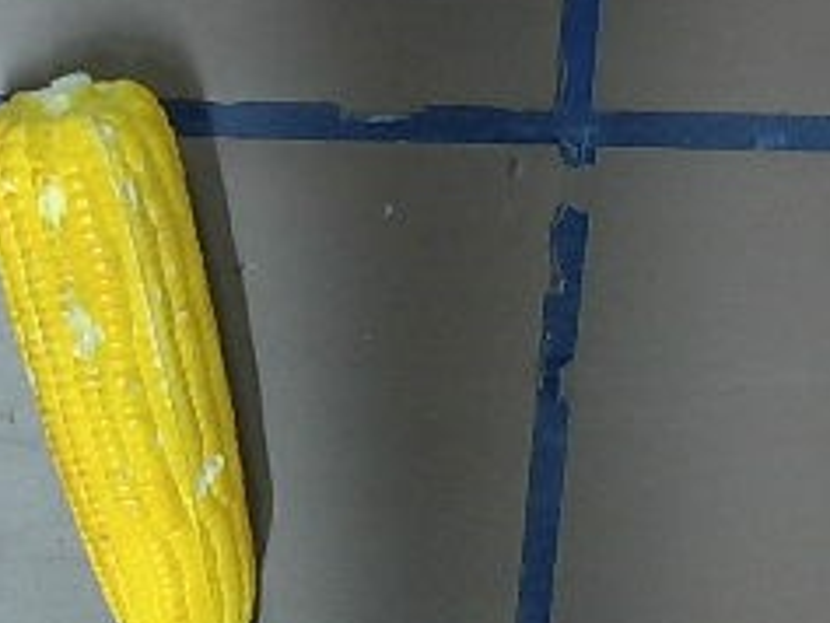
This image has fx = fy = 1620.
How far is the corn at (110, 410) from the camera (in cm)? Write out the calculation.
True size: about 4.6 cm
Edge pixels: (44, 425), (225, 385)
Size in the image = sqrt((225 - 44)^2 + (425 - 385)^2) = 185 px
Distance from the camera = focal length * true size / size in the image = 1620 * 4.6 / 185 = 40.3 cm
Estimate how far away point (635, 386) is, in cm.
44.7
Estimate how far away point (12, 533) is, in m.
0.453
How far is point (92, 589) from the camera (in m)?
0.459
